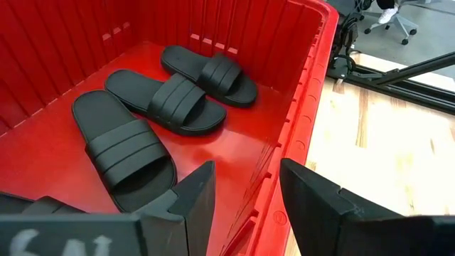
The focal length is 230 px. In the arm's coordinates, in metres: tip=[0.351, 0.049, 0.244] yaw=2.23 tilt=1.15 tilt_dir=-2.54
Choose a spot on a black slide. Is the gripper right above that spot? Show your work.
Black slide: at (214, 72)
Going straight down, the gripper lands: below the picture
Error right in the picture ≈ -0.023 m
Error up in the picture ≈ 0.349 m
Picture right, in the arm's axes = (cos(yaw), sin(yaw)) = (cos(2.23), sin(2.23)) = (-0.612, 0.790)
Picture up, in the arm's axes = (-sin(yaw), cos(yaw)) = (-0.790, -0.612)
Move = error right × picture right + error up × picture up = -0.023 × (-0.612, 0.790) + 0.349 × (-0.790, -0.612) = (-0.262, -0.232) m
Goal = tip + move = (0.351, 0.049) + (-0.262, -0.232) = (0.089, -0.183) m
Distance to move = √((-0.262)² + (-0.232)²) = 0.350 m
Lined up (within 0.02 m)? 0.350 ≥ 0.02, so no
